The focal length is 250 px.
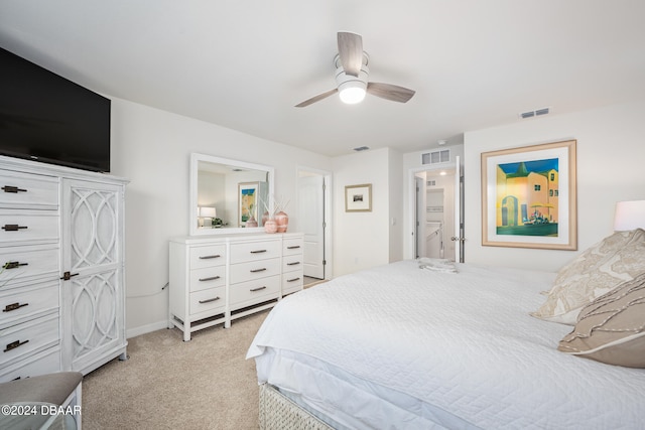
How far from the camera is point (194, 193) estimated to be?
10.1 feet

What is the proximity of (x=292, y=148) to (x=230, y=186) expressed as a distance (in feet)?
4.51

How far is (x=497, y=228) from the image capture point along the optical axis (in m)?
3.29

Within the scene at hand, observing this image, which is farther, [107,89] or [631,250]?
[107,89]

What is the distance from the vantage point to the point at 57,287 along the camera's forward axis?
1704 mm

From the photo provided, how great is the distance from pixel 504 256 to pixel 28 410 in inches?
163

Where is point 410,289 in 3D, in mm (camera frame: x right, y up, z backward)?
(587, -497, -1695)

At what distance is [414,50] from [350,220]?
3.27m

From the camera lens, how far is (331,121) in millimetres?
3135

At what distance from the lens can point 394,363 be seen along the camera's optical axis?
3.41ft

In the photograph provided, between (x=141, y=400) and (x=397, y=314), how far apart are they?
180cm

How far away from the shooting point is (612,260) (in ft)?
4.09

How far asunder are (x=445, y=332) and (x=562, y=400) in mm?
370

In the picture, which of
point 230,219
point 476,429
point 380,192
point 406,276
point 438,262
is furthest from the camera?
point 380,192

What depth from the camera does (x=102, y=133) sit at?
7.36ft

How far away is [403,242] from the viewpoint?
4.73m

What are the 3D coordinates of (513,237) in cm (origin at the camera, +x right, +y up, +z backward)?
(240, -28, -320)

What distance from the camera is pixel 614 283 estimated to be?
44.4 inches

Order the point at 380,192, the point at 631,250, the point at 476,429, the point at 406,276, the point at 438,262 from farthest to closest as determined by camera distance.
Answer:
the point at 380,192 > the point at 438,262 > the point at 406,276 > the point at 631,250 > the point at 476,429

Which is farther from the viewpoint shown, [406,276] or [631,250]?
[406,276]

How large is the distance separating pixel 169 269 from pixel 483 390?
9.93ft

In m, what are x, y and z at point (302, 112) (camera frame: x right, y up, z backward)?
(-0.22, 1.16, -2.87)

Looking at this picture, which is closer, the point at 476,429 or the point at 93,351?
the point at 476,429
